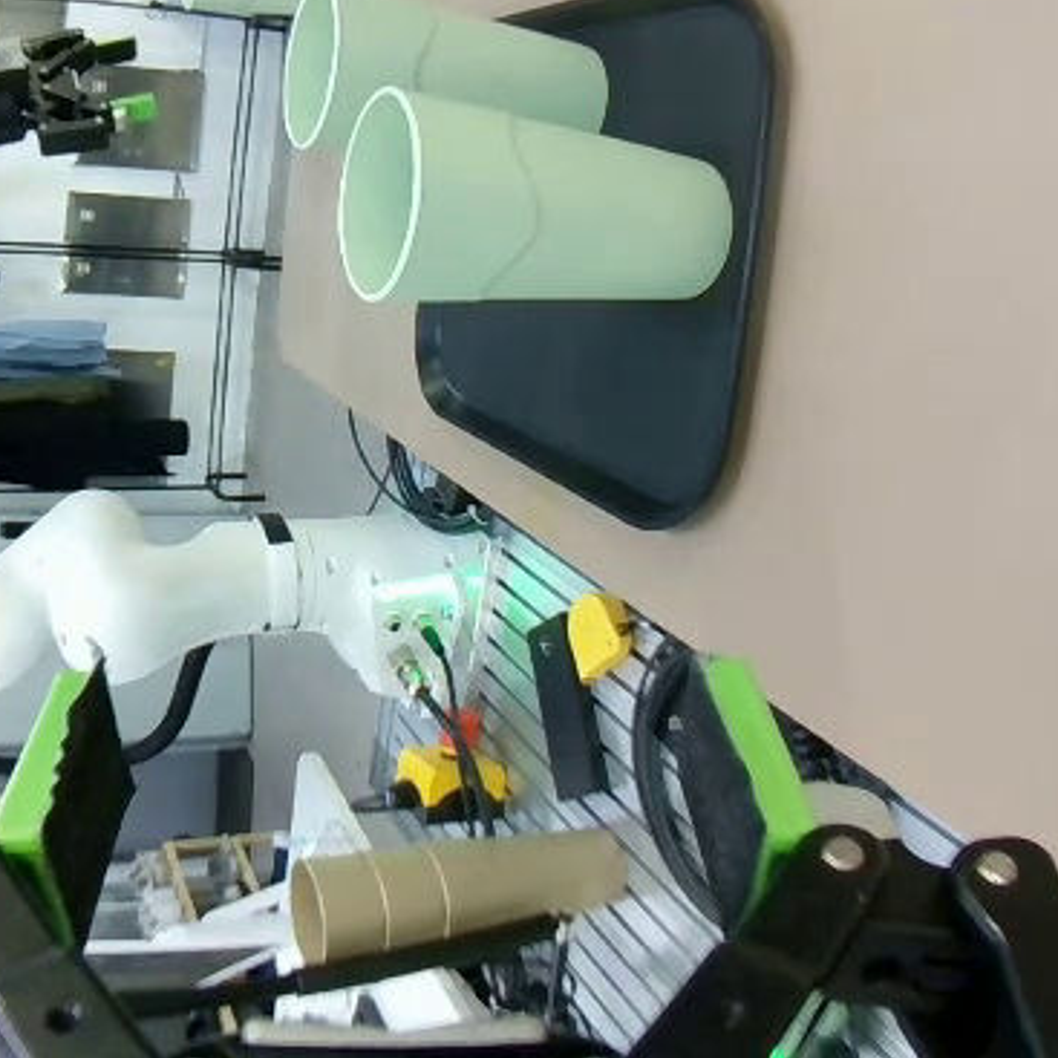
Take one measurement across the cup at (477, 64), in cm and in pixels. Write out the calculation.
Physical size ≈ 16.8 cm
Edge pixels: (286, 64), (601, 64)
Apparent size = 601 - 286 = 315 px
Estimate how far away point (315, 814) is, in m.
1.23
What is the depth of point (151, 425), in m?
4.32
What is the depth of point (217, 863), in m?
3.48
